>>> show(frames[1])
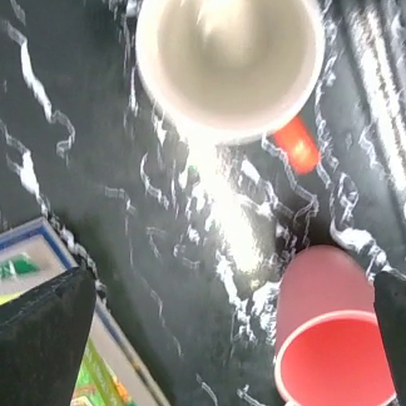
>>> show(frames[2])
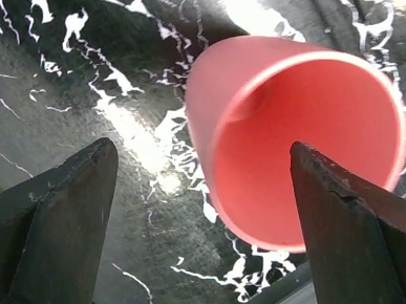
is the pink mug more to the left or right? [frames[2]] right
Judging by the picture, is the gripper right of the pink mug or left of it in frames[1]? left
